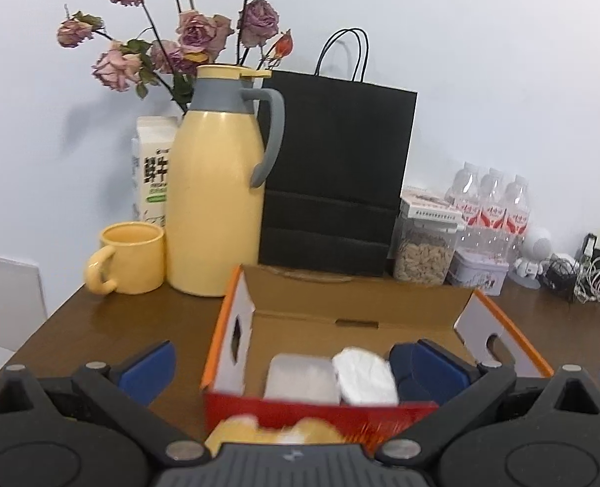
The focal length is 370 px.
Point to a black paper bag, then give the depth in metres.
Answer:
(336, 178), 0.599 metres

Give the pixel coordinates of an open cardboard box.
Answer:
(237, 317)

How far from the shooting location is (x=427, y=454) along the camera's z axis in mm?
58

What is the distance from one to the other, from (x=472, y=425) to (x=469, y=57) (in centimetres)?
74.9

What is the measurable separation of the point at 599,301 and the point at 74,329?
1.03m

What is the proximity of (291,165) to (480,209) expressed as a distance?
38.7 cm

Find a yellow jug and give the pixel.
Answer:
(217, 198)

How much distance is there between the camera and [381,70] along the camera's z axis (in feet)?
2.08

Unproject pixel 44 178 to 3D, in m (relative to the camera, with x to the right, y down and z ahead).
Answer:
(-0.601, -0.156, 0.712)

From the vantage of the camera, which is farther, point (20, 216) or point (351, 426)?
point (20, 216)

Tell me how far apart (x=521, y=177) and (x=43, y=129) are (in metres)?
1.06

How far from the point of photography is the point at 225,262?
492 millimetres

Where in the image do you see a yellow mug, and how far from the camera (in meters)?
(131, 265), 0.461 meters

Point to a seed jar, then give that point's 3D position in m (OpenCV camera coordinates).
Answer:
(425, 248), at (0.217, 0.007, 0.614)

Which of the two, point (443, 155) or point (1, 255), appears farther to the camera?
point (1, 255)

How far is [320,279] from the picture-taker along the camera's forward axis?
18.12 inches

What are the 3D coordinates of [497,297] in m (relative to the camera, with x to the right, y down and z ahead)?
(0.375, 0.101, 0.628)

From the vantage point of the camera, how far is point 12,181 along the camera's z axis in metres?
0.71

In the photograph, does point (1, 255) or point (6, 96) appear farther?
point (1, 255)

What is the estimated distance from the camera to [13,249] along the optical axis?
2.533ft

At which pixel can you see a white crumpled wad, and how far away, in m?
(363, 376), 0.347 m

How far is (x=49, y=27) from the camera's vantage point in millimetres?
591

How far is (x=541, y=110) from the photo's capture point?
640 mm
